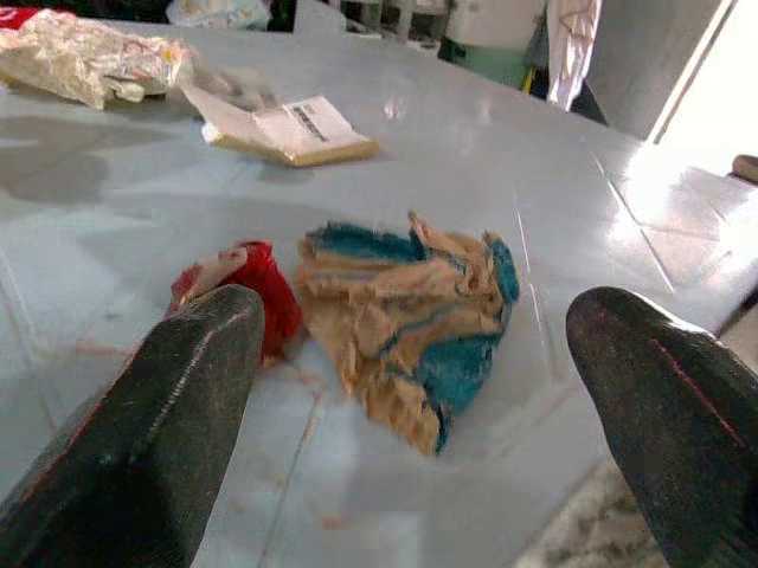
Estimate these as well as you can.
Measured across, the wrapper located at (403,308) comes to 95 mm.
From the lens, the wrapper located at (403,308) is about 207 mm away.
